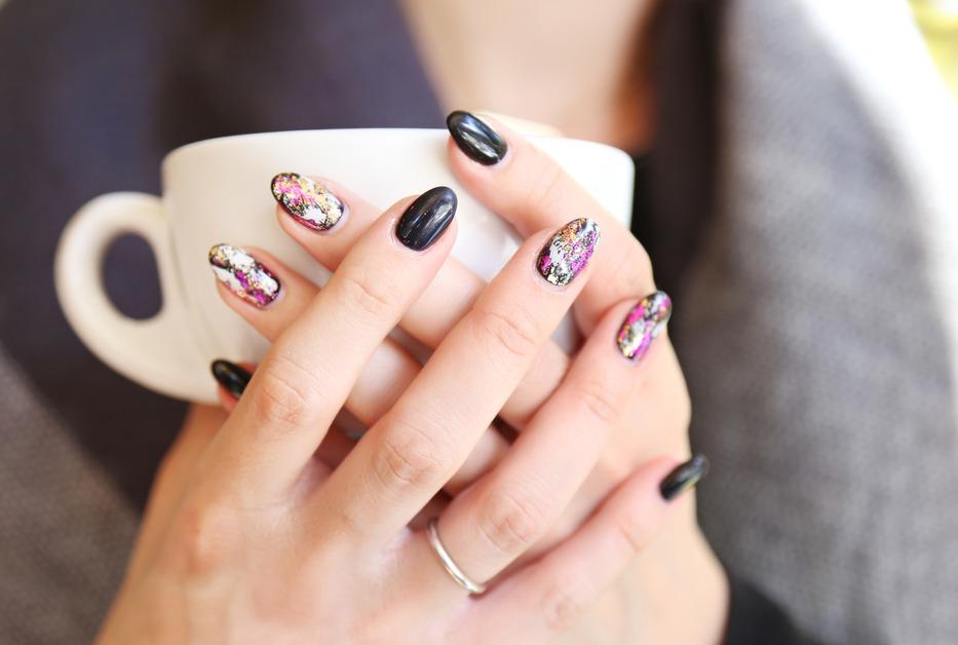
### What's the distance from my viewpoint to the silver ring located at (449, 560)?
About 24.8 centimeters

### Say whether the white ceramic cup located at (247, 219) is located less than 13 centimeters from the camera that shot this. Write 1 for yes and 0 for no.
0

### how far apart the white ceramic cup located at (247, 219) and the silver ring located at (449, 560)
About 8.9 centimeters

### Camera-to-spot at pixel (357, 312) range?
About 22.2 centimeters

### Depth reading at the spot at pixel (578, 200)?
About 23.5 centimeters

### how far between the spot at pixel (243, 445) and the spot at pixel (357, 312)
About 4.0 centimeters

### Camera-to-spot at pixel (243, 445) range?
About 23.4 centimeters

